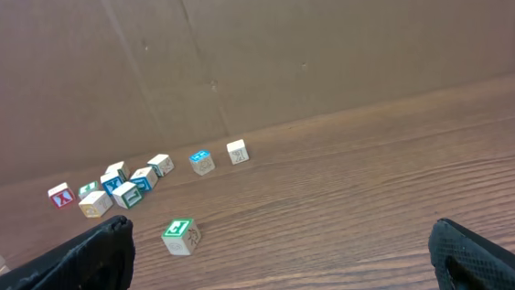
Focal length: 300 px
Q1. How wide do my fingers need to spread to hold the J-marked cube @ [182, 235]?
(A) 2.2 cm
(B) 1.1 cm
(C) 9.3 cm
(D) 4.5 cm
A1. (D) 4.5 cm

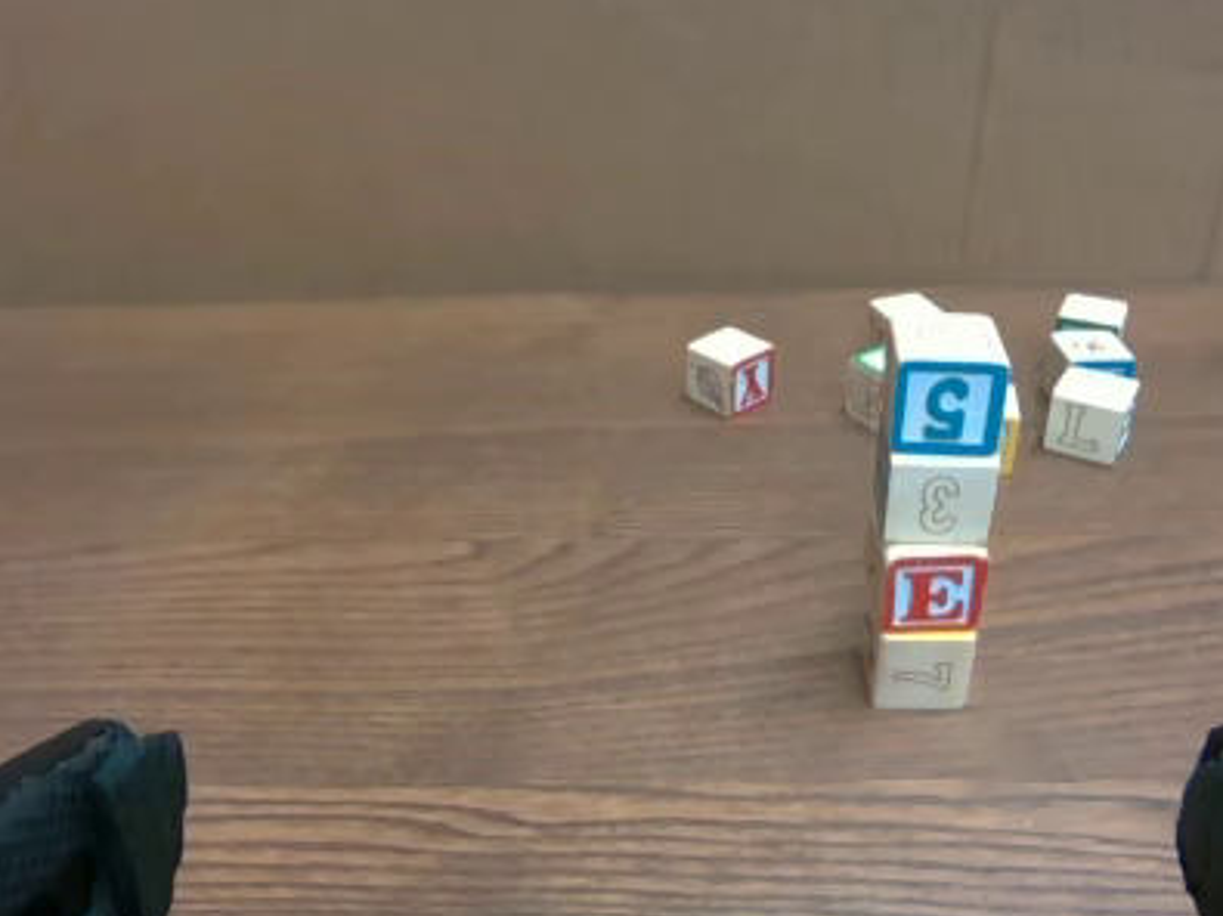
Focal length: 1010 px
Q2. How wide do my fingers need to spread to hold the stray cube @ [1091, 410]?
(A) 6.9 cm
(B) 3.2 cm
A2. (B) 3.2 cm

